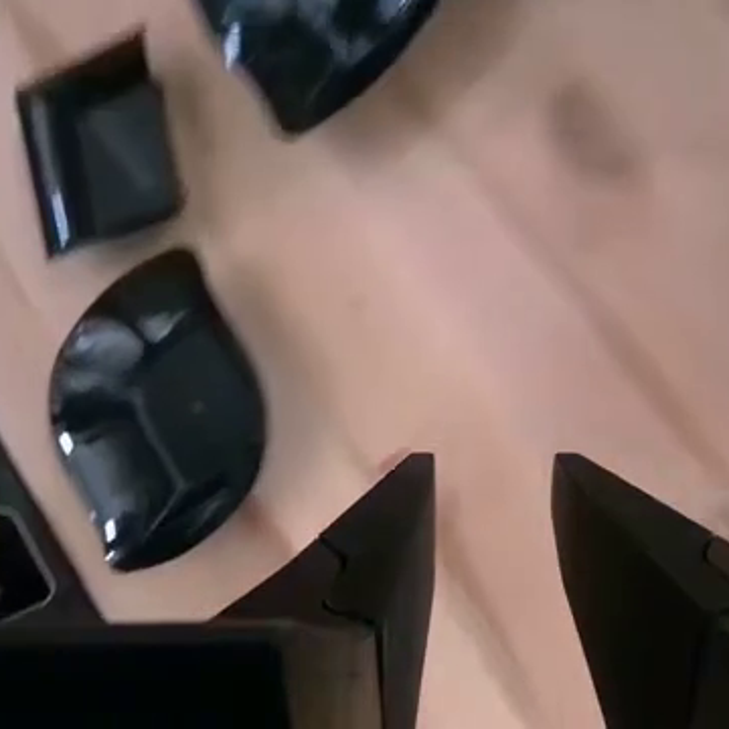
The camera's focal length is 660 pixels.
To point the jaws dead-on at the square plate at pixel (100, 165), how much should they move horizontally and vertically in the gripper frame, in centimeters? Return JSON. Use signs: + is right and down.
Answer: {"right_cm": -13.0, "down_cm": -4.1}
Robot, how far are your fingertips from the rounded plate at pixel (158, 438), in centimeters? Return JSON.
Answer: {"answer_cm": 13.8}
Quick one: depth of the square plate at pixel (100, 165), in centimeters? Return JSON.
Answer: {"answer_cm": 23.2}
